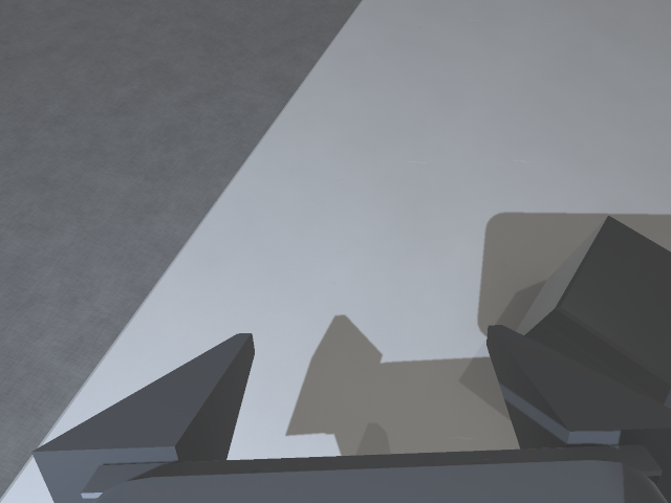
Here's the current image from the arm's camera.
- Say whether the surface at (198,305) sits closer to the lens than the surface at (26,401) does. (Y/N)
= Y
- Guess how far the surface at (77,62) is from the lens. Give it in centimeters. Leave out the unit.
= 122.0
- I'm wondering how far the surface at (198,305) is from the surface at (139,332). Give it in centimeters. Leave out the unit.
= 2.4
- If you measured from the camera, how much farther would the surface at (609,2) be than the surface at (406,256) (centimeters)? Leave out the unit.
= 13.7
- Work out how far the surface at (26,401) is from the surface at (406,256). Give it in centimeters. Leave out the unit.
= 81.5
